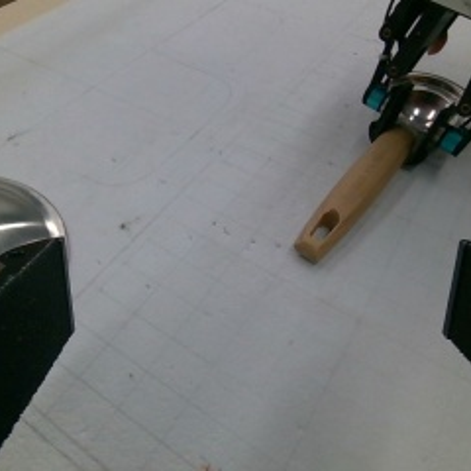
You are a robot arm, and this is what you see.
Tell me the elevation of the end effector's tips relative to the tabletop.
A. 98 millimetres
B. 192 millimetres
A. 98 millimetres
